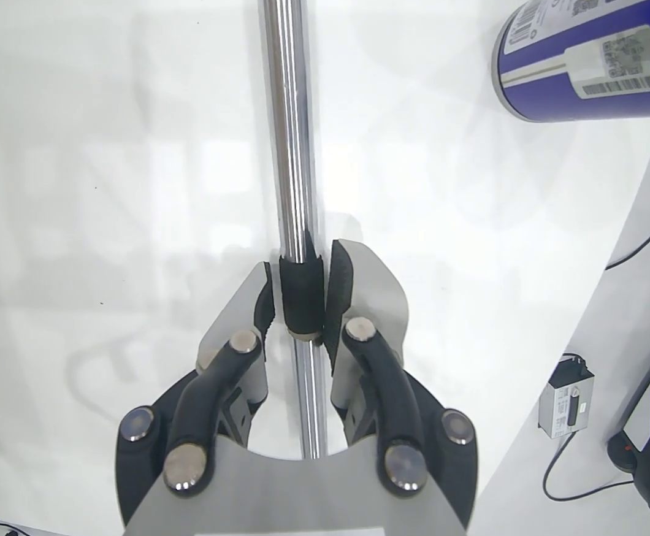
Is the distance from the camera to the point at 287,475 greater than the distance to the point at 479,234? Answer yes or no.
No
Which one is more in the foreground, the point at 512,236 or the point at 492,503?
point at 512,236
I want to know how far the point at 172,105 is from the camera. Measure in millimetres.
126
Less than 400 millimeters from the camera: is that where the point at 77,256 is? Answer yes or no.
Yes
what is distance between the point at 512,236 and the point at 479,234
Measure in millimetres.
18
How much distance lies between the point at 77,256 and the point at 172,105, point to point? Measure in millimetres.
94
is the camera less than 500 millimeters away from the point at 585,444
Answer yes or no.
No
